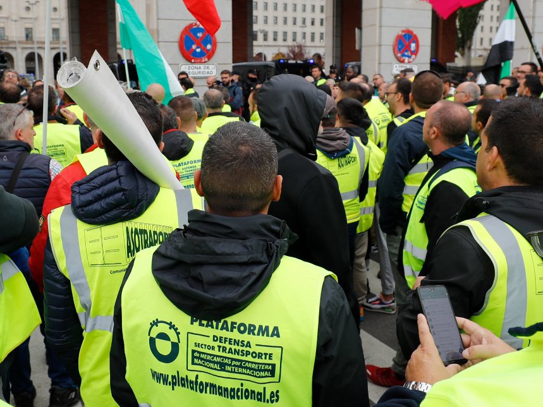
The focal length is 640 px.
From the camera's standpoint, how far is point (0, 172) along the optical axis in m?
4.22

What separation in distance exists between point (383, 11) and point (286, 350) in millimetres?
13924

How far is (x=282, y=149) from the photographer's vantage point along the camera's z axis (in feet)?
12.3

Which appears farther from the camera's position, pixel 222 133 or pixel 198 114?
pixel 198 114

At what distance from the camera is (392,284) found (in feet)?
21.7

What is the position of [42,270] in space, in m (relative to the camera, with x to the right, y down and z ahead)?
(-1.19, 0.35, 3.21)

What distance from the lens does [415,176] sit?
5578 mm

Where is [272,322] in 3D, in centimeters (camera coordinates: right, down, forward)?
(0, 33, 177)

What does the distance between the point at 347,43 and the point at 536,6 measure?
11.5 metres

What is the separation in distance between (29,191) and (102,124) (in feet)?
7.61

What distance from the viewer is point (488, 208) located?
2448mm

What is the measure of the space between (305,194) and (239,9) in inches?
876

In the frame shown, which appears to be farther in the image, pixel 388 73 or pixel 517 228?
pixel 388 73

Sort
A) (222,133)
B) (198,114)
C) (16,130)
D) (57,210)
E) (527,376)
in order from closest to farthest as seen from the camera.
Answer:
(527,376) < (222,133) < (57,210) < (16,130) < (198,114)

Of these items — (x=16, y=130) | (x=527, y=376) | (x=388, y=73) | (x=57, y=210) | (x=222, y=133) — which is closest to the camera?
(x=527, y=376)

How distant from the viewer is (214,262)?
5.87ft

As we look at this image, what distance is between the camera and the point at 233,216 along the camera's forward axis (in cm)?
202

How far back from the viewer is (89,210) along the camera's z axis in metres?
2.49

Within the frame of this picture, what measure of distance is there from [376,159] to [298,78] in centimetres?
256

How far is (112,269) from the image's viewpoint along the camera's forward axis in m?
2.55

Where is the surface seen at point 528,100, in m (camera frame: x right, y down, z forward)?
(1.04, -0.42, 2.70)

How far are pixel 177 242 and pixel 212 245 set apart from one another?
0.13 metres
